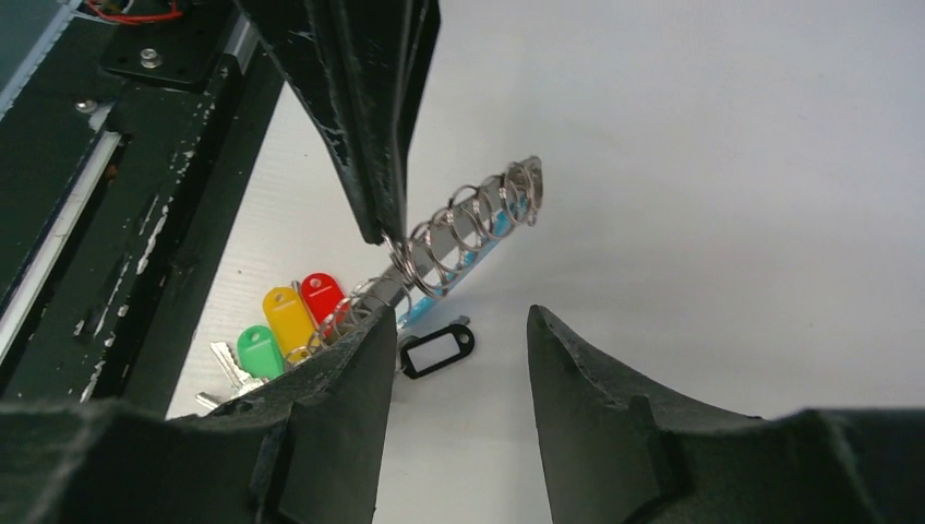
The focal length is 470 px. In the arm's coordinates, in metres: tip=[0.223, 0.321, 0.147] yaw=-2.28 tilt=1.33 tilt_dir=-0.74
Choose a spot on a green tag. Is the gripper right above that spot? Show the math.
Green tag: pixel (259, 349)
Spot straight below the gripper: (431, 392)
Error right in the picture ≈ -0.101 m
Error up in the picture ≈ 0.021 m
Picture right, in the arm's axes = (cos(yaw), sin(yaw)) = (cos(-2.28), sin(-2.28)) = (-0.651, -0.759)
Picture up, in the arm's axes = (-sin(yaw), cos(yaw)) = (0.759, -0.651)
Move = error right · picture right + error up · picture up = -0.101 · (-0.651, -0.759) + 0.021 · (0.759, -0.651) = (0.082, 0.063) m
Goal = tip + move = (0.223, 0.321) + (0.082, 0.063) = (0.305, 0.384) m
Distance to move = √(0.082² + 0.063²) = 0.103 m
Lined up (within 0.02 m)? 0.103 ≥ 0.02, so no
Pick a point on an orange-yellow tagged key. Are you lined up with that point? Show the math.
Orange-yellow tagged key: pixel (284, 308)
Spot straight below the gripper: (431, 392)
Error right in the picture ≈ -0.090 m
Error up in the picture ≈ 0.045 m
Picture right, in the arm's axes = (cos(yaw), sin(yaw)) = (cos(-2.28), sin(-2.28)) = (-0.651, -0.759)
Picture up, in the arm's axes = (-sin(yaw), cos(yaw)) = (0.759, -0.651)
Move = error right · picture right + error up · picture up = -0.090 · (-0.651, -0.759) + 0.045 · (0.759, -0.651) = (0.093, 0.039) m
Goal = tip + move = (0.223, 0.321) + (0.093, 0.039) = (0.316, 0.360) m
Distance to move = √(0.093² + 0.039²) = 0.101 m
Lined up (within 0.02 m)? 0.101 ≥ 0.02, so no
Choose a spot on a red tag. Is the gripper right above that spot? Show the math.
Red tag: pixel (322, 294)
Spot straight below the gripper: (431, 392)
Error right in the picture ≈ -0.069 m
Error up in the picture ≈ 0.056 m
Picture right, in the arm's axes = (cos(yaw), sin(yaw)) = (cos(-2.28), sin(-2.28)) = (-0.651, -0.759)
Picture up, in the arm's axes = (-sin(yaw), cos(yaw)) = (0.759, -0.651)
Move = error right · picture right + error up · picture up = -0.069 · (-0.651, -0.759) + 0.056 · (0.759, -0.651) = (0.087, 0.016) m
Goal = tip + move = (0.223, 0.321) + (0.087, 0.016) = (0.310, 0.337) m
Distance to move = √(0.087² + 0.016²) = 0.088 m
Lined up (within 0.02 m)? 0.088 ≥ 0.02, so no
